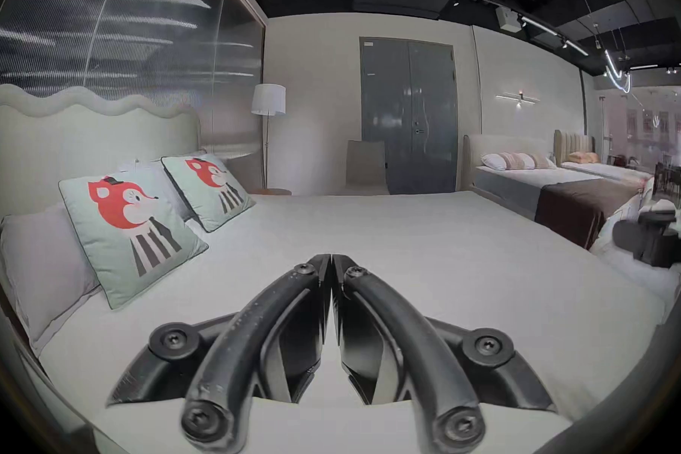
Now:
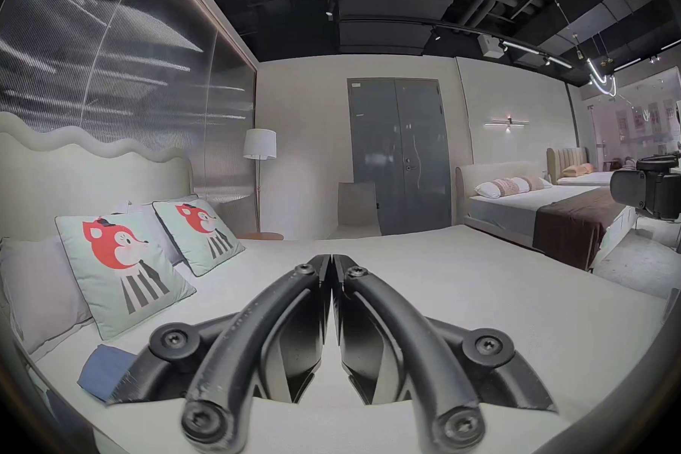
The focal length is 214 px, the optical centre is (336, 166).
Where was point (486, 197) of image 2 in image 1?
[492, 168]
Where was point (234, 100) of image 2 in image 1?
[243, 57]
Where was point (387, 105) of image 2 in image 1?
[400, 66]
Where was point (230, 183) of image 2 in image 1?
[237, 141]
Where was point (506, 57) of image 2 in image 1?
[523, 33]
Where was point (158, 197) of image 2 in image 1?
[166, 153]
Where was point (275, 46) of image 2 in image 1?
[285, 2]
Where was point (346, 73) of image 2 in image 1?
[359, 32]
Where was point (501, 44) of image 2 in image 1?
[520, 19]
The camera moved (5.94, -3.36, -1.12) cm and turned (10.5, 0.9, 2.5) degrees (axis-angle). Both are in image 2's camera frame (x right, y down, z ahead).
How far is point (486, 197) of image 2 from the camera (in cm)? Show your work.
Match in image 1: (492, 168)
Lens distortion: too large to triangulate
Depth by eye ≈ 237.7 cm
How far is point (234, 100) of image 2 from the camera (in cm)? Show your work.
Match in image 1: (243, 57)
Lens distortion: too large to triangulate
Depth by eye ≈ 235.2 cm
